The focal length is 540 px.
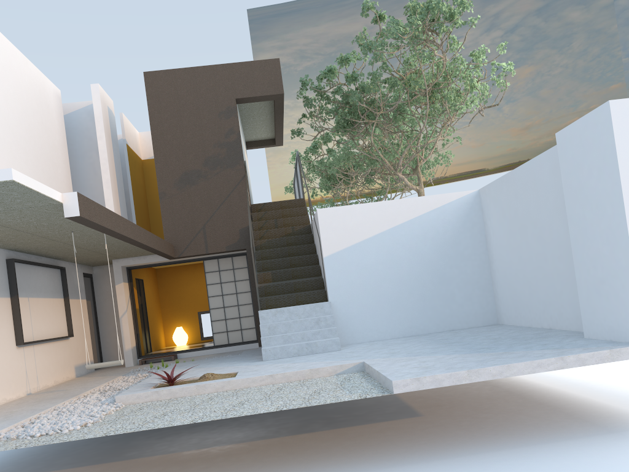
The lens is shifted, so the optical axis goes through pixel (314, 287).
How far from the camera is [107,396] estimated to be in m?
6.85

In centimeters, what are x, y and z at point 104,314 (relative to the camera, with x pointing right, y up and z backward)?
(-455, -59, -1173)

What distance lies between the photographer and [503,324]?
864 cm

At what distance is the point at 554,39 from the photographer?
19.9 meters

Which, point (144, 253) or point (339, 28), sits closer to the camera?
point (144, 253)

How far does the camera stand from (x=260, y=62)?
36.0 feet

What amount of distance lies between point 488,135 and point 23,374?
18756 mm

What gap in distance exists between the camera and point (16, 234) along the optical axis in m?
6.97

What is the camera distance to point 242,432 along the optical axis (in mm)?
6847

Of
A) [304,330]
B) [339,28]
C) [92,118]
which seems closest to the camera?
[304,330]

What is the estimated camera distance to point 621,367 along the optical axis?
7837mm

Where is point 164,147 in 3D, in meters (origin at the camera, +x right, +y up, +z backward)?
(-2.99, 2.79, -10.80)

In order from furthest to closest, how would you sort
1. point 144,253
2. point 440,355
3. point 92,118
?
point 92,118, point 144,253, point 440,355

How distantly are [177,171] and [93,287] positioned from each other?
10.5ft

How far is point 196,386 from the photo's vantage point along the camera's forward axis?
6233 mm

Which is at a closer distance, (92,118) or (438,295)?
(438,295)

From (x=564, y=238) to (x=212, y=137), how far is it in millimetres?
7084

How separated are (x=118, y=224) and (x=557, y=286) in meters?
5.69

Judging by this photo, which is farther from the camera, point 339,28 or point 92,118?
point 339,28

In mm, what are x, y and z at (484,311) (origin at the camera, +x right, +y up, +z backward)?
(2806, -395, -8928)

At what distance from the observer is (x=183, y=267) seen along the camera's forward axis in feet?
46.5

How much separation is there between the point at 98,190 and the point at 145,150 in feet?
9.32

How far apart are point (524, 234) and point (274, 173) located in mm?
16888
